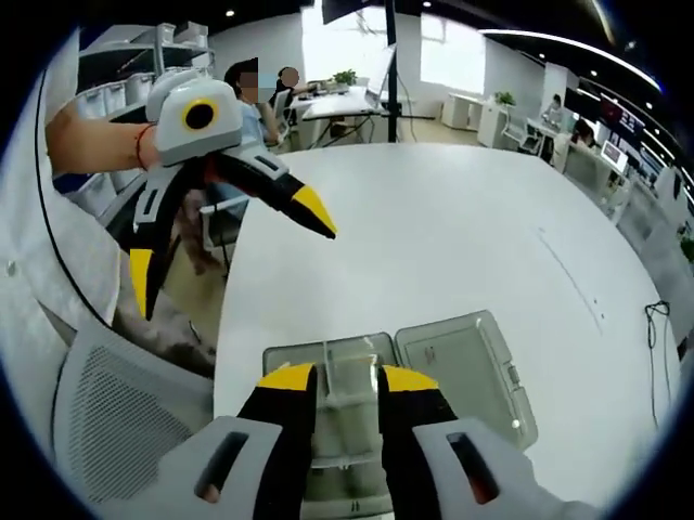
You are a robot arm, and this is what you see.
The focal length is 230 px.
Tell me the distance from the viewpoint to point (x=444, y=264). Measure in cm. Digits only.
30.1

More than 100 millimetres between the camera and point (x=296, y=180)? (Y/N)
Y

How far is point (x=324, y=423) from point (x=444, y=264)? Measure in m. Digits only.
0.248

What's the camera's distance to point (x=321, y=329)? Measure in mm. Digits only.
246

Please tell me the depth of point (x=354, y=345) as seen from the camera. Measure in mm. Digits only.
193

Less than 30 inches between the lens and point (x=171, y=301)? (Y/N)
Y

